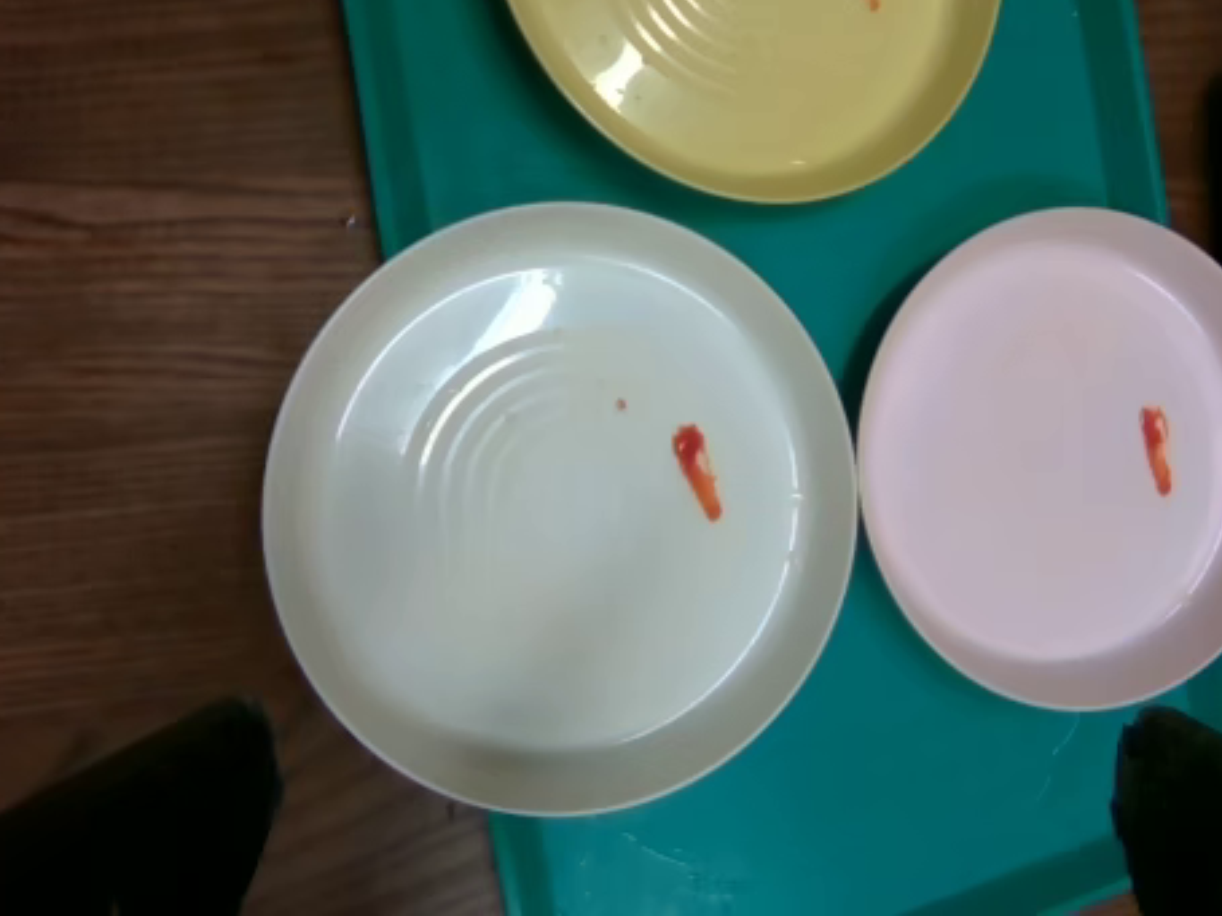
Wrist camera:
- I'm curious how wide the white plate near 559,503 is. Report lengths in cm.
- 18.3 centimeters
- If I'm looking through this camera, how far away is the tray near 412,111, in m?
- 0.283 meters
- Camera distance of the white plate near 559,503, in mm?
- 283 millimeters
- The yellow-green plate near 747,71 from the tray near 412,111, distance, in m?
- 0.116 meters
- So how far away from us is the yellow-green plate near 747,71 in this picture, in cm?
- 30.8 centimeters
